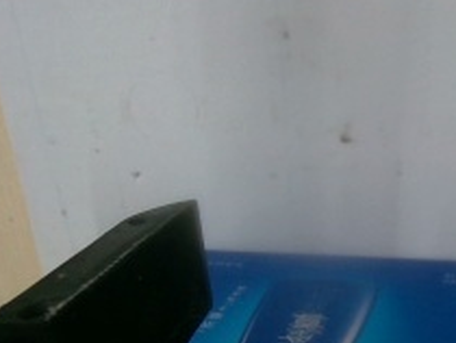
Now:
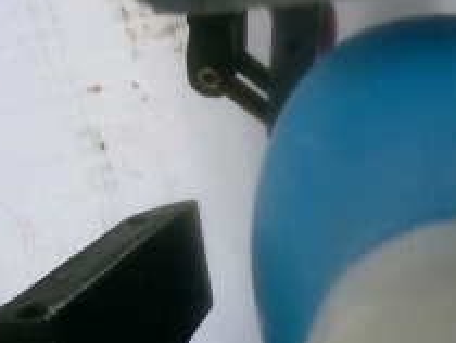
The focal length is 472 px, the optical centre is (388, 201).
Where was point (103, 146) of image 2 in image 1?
[286, 36]
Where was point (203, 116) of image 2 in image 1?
[383, 16]
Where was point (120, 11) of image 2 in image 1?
out of view
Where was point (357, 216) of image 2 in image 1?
moved
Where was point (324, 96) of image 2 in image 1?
moved
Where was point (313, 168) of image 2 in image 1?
moved
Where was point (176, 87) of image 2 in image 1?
out of view
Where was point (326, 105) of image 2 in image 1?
moved
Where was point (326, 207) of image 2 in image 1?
moved
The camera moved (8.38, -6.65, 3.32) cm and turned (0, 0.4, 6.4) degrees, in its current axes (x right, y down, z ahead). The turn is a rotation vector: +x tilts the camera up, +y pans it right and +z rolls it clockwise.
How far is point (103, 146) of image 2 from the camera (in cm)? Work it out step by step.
Match in image 1: (286, 36)
Lens distortion: small
Corrected for the turn = (286, 36) rotated by (0, -0.4, -6.4) degrees = (265, 48)
Disparity in x = 265 − 103 = 162 px
Pixels from centre = 265 − 388 = -123 px
Depth = (focal length × move right − pixels from centre × move ahead) ÷ disparity = (472 × 8.38 − (-123) × 3.32) ÷ 162 = (3955.36 − (-408.36)) ÷ 162 = 4363.72 ÷ 162 = 26.9 cm
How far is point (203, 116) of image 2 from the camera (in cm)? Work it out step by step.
Match in image 1: (383, 16)
Lens distortion: small
Corrected for the turn = (383, 16) rotated by (0, -0.4, -6.4) degrees = (359, 18)
Disparity in x = 359 − 203 = 156 px
Pixels from centre = 359 − 388 = -29 px
Depth = (focal length × move right − pixels from centre × move ahead) ÷ disparity = (472 × 8.38 − (-29) × 3.32) ÷ 156 = (3955.36 − (-96.28)) ÷ 156 = 4051.64 ÷ 156 = 26.0 cm
